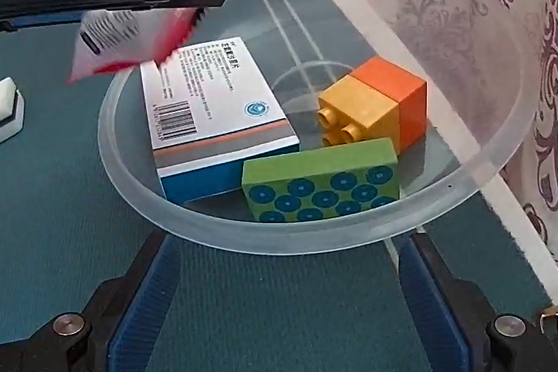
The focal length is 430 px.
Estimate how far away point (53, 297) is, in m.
0.175
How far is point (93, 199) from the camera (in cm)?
21.9
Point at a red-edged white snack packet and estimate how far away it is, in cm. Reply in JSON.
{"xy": [115, 34], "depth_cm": 14.2}
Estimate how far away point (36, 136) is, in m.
0.277
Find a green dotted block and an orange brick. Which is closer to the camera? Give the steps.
Green dotted block: pixel (326, 183), depth ≈ 16.2 cm
Orange brick: pixel (377, 72), depth ≈ 19.2 cm
Comparison: 16.2 < 19.2
Answer: green dotted block
